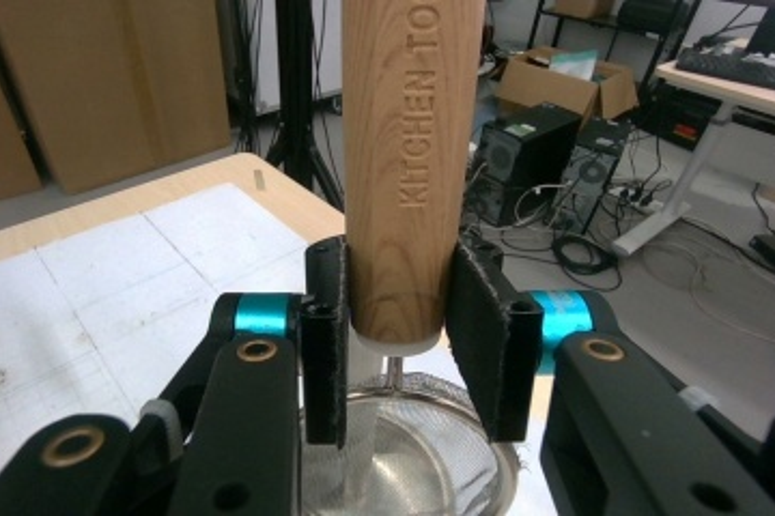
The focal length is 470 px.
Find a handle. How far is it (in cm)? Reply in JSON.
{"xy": [412, 37], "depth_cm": 7.9}
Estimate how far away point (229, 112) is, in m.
2.205
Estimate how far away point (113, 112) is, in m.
1.735
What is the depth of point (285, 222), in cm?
64.1
